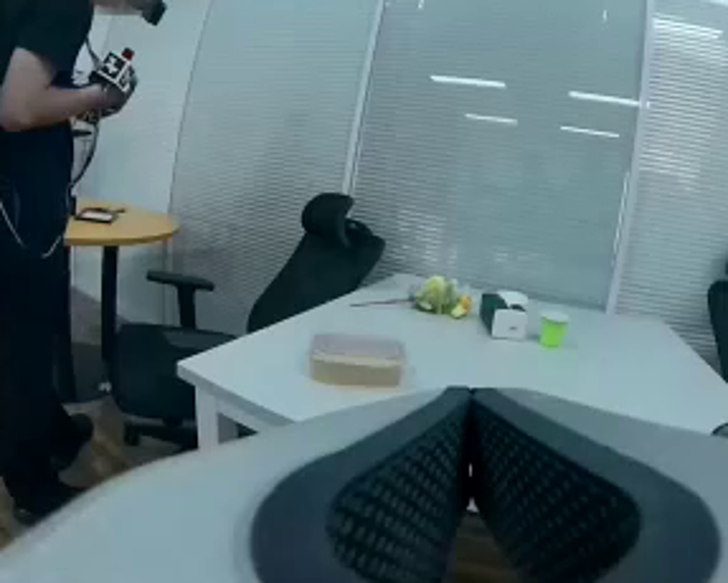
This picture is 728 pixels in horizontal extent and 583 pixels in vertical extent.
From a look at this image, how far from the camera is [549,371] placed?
0.735m

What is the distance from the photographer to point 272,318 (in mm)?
1398

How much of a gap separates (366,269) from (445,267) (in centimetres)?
36.7

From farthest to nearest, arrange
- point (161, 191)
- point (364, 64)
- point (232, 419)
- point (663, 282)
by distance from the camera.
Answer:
1. point (161, 191)
2. point (364, 64)
3. point (663, 282)
4. point (232, 419)

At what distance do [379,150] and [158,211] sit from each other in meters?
1.339

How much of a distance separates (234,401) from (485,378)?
429 mm

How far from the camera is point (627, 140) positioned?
3.379ft

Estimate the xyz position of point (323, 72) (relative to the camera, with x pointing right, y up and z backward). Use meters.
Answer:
(-0.209, 0.915, -1.479)

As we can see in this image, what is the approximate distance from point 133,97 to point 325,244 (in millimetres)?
1719

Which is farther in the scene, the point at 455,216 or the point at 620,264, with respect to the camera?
the point at 455,216

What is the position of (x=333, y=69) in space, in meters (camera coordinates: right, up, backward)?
(-0.164, 0.916, -1.457)

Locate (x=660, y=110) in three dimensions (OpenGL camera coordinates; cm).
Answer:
(100.5, 59.8, -95.3)

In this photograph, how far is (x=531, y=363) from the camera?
0.770 metres

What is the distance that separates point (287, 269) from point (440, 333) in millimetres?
756

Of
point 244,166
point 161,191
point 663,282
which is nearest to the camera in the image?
point 663,282

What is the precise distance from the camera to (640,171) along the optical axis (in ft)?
3.391

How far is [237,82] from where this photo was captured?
5.526ft

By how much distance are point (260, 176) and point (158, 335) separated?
2.663ft

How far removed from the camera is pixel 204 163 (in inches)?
72.57

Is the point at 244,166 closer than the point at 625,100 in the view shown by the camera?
No

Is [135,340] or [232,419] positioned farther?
[135,340]

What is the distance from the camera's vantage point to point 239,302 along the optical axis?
1.876m

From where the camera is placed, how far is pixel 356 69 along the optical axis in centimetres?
141.3
